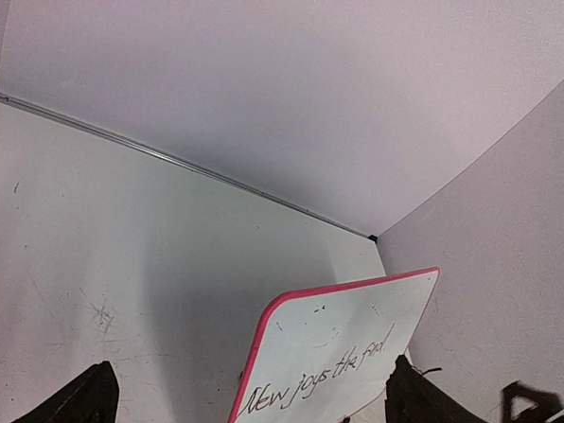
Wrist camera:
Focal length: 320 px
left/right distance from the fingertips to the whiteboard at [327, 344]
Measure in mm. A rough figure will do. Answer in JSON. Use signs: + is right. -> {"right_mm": 81}
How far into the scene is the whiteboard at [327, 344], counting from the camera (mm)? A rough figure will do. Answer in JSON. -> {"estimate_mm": 331}
